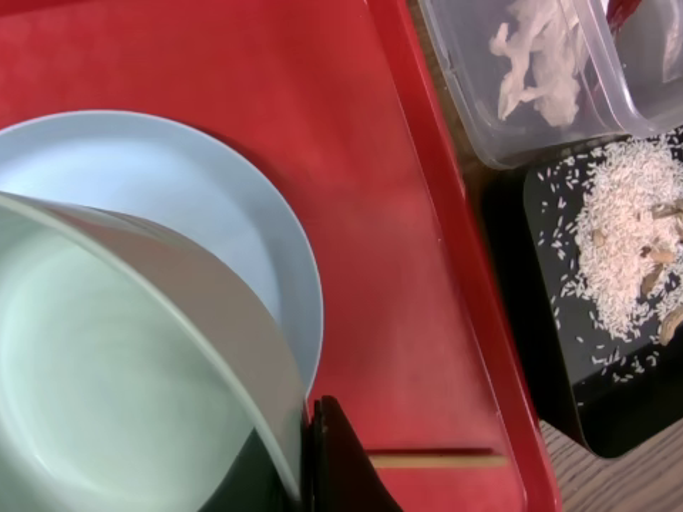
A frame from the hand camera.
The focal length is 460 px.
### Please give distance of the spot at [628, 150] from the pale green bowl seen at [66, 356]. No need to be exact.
37 cm

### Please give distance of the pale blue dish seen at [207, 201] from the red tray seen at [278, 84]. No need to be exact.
7 cm

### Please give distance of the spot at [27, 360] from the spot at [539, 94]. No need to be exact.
29 cm

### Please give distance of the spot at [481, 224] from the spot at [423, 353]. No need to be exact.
9 cm

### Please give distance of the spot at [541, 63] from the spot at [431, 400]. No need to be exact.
21 cm

